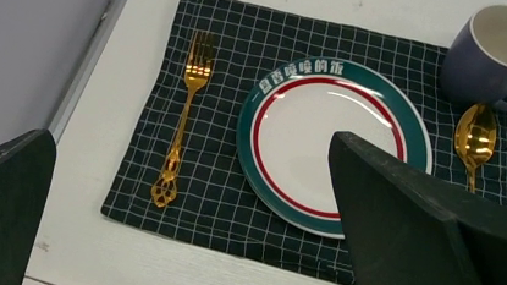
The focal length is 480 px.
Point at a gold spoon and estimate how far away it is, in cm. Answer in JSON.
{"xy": [477, 129], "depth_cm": 49.1}
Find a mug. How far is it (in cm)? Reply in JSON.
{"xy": [501, 67], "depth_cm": 44.4}
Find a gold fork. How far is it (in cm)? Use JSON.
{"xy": [199, 56], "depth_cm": 54.3}
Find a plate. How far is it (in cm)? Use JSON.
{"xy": [308, 99], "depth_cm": 52.2}
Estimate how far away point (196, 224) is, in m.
0.454
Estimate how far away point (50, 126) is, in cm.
55.3
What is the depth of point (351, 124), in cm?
51.0
